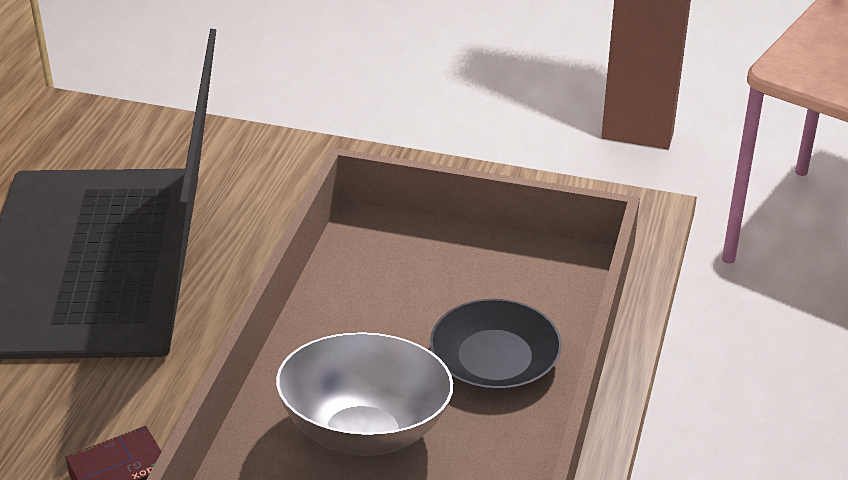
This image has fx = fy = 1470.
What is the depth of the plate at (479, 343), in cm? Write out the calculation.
Physical size ≈ 15.0 cm
Edge pixels: (430, 343), (561, 343)
Size in the image = 561 - 430 = 131 px
Distance = focal length * physical size / size in the image = 1470 * 15.0 / 131 = 168.3 cm
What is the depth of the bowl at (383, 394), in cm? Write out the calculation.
Physical size ≈ 18.2 cm
Edge pixels: (279, 394), (451, 394)
Size in the image = 451 - 279 = 172 px
Distance = focal length * physical size / size in the image = 1470 * 18.2 / 172 = 155.5 cm
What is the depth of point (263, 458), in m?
1.57
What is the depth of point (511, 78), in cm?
365.7
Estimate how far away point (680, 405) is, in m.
2.77
